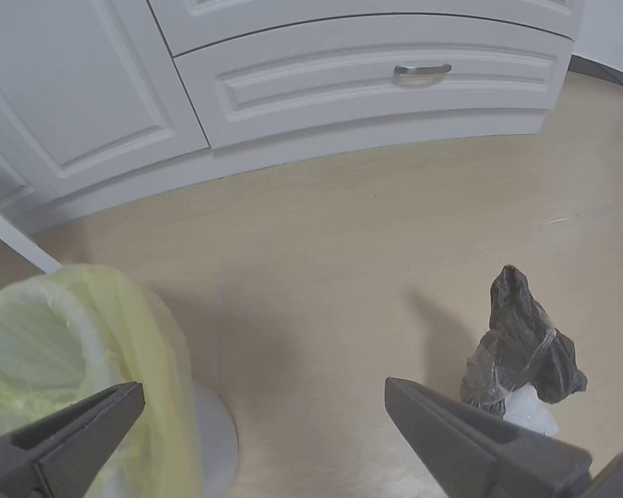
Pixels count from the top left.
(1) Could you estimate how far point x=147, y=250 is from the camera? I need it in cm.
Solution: 43.4 cm
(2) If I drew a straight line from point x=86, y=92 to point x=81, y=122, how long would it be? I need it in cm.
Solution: 6.3 cm
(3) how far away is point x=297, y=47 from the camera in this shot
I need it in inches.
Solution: 13.4 in
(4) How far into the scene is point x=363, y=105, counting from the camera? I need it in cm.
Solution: 44.4 cm
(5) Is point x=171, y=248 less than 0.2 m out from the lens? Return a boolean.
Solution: false
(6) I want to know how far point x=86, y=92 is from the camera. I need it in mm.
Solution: 293 mm
